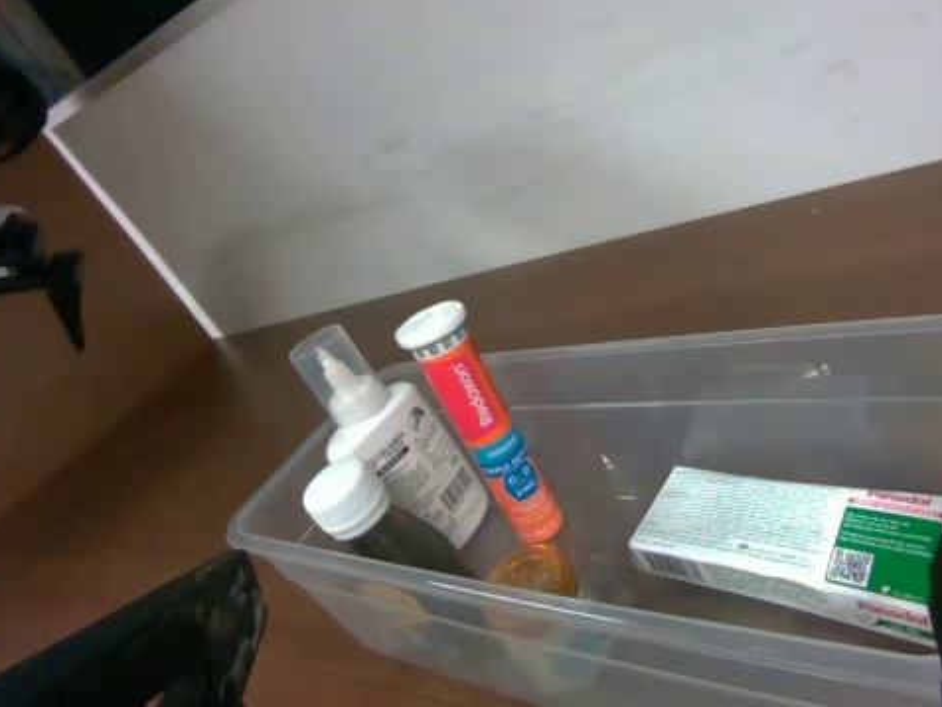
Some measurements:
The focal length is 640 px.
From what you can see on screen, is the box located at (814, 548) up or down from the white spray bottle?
Down.
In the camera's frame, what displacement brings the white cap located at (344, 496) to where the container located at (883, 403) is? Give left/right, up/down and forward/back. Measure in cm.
Right by 21.4cm / up by 3.8cm / back by 0.7cm.
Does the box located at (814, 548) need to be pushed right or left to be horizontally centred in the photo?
Left.
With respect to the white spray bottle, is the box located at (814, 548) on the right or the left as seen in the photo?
Right.
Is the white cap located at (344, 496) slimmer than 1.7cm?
No.
